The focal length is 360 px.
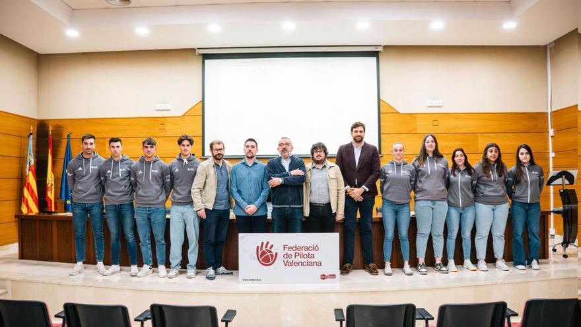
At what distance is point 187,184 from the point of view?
380cm

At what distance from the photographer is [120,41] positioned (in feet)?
19.3

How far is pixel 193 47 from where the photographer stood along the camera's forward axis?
6.21 meters

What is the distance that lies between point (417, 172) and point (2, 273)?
4784 mm

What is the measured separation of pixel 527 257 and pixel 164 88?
19.9ft

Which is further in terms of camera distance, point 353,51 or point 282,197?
point 353,51

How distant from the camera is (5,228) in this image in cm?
579

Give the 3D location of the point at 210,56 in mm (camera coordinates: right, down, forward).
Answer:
(-1407, -1891, 6289)

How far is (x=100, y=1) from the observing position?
16.6 feet

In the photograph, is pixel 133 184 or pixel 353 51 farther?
pixel 353 51

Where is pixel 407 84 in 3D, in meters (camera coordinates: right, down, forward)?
(2.09, -1.41, 6.34)

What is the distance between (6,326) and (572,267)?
5.23 metres

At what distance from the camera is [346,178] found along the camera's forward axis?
390cm

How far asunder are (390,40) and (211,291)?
4907mm

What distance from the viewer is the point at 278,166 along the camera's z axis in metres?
3.74

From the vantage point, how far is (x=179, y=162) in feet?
12.6

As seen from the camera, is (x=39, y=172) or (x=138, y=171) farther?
(x=39, y=172)

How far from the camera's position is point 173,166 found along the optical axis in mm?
3852

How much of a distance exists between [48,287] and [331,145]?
14.5 ft

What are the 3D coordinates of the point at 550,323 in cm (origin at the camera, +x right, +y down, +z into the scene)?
(151, 93, 206)

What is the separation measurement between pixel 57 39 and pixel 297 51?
12.9 ft
